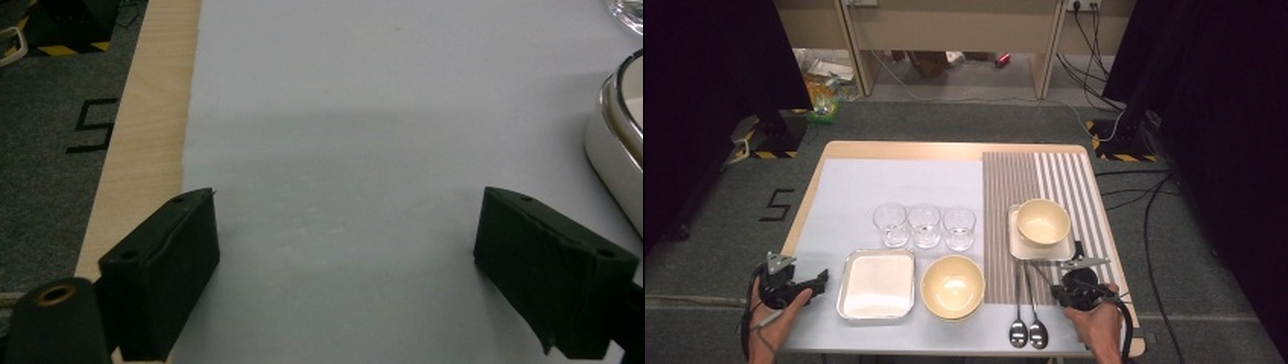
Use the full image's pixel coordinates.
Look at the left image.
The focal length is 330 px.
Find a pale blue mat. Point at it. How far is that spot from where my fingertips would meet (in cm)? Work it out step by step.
Where the fingertips would meet: pixel (350, 203), depth ≈ 11.4 cm
Pale blue mat: pixel (364, 114), depth ≈ 13.0 cm
Ahead = object depth − fingertip depth = 13.0 − 11.4 = 1.6 cm
Right of the fingertips ≈ 0.7 cm
Down from the fingertips ≈ -3.4 cm
Total distance = √(ahead² + right² + down²) = √(1.6² + 0.7² + (-3.4)²) = 3.8 cm
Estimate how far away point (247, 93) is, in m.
0.137
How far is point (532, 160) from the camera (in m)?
0.119
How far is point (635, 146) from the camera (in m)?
0.094
